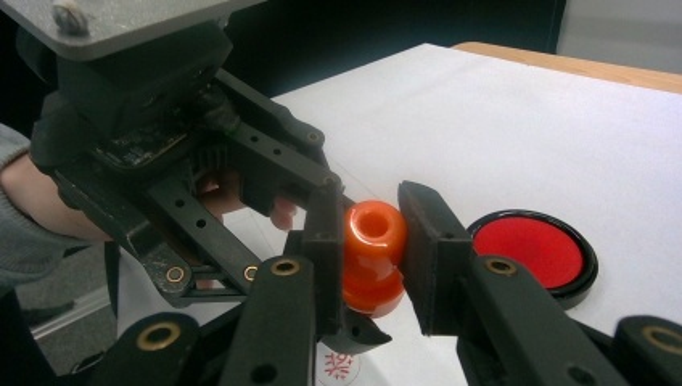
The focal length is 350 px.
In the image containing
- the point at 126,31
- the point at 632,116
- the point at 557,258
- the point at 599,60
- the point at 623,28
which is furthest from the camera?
the point at 599,60

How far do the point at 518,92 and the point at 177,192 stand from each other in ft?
1.258

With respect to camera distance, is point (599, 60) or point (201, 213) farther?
point (599, 60)

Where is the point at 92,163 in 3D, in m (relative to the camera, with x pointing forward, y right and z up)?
(0.109, -0.078, 0.009)

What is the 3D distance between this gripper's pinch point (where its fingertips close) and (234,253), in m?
0.044

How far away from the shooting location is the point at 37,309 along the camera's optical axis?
1.132m

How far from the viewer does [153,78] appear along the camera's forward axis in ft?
0.294

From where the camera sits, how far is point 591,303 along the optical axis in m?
0.179

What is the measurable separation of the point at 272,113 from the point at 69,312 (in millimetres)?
1326

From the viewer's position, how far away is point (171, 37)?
0.309 feet

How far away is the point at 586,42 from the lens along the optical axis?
4.845 feet

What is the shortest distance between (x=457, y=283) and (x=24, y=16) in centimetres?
9.9

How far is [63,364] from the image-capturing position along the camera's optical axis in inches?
37.64

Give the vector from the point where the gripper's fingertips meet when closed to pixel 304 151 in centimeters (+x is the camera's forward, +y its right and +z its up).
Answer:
(3.3, -2.4, 2.3)

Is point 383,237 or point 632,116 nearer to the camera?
point 383,237

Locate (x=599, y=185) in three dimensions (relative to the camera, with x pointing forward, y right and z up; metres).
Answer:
(0.246, 0.183, 0.005)

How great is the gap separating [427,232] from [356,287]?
0.032 m

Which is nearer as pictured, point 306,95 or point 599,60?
point 306,95

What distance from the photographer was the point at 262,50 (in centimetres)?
67.5

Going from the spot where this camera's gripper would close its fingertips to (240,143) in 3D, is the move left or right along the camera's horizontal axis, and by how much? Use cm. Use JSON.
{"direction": "left", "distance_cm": 4.6}

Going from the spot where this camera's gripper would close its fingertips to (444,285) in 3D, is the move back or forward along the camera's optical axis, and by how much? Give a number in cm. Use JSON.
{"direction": "back", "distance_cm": 4.1}

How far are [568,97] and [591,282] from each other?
0.254 metres

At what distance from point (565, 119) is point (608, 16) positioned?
148.6 centimetres

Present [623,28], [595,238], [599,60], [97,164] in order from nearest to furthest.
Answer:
[97,164] → [595,238] → [623,28] → [599,60]

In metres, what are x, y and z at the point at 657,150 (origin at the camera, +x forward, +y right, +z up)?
(0.265, 0.242, 0.032)

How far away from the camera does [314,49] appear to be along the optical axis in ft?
2.397

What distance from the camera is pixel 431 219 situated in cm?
7.6
